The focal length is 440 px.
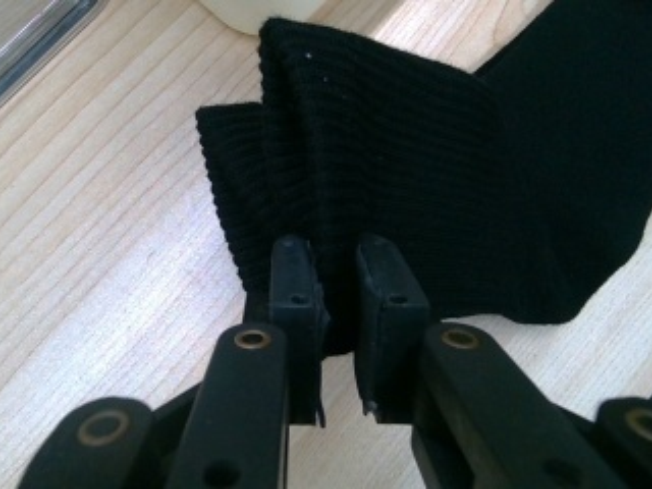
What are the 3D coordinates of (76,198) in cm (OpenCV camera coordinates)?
(-9.8, -1.8, 16.5)

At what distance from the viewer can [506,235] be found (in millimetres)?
168

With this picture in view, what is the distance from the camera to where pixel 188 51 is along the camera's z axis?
17.7cm

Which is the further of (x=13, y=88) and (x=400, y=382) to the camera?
(x=13, y=88)

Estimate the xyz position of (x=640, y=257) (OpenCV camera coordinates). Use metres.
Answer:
(0.123, 0.005, 0.184)

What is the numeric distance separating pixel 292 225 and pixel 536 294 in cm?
11.6

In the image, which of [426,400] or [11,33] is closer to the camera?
[426,400]

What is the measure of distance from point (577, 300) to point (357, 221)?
119 mm

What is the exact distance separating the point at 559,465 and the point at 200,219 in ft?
0.474

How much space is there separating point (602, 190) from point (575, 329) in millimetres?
55

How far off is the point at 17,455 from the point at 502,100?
0.752 ft

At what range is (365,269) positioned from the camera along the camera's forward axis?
88 mm

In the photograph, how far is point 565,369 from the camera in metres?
0.175

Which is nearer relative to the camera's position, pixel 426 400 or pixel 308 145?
pixel 426 400

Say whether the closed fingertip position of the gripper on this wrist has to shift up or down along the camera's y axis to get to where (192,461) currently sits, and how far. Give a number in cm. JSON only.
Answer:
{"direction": "down", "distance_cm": 1.7}

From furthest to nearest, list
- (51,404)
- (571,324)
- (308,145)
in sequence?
(571,324) > (51,404) > (308,145)

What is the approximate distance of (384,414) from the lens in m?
0.084

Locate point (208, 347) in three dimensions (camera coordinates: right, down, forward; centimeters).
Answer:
(-4.4, 3.9, 16.4)

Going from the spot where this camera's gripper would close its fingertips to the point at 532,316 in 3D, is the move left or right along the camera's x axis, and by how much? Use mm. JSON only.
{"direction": "right", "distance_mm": 78}

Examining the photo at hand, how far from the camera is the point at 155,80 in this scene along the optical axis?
17.4 cm

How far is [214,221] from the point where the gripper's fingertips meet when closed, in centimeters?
7.2

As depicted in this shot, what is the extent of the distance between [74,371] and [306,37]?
14.3 centimetres

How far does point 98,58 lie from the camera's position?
17.3 cm

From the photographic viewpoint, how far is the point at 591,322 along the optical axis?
17.9 centimetres

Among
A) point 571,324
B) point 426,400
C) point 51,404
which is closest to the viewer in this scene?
point 426,400

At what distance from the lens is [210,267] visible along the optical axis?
0.167m

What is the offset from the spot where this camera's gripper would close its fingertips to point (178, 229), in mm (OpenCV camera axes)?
(-57, -14, 54)
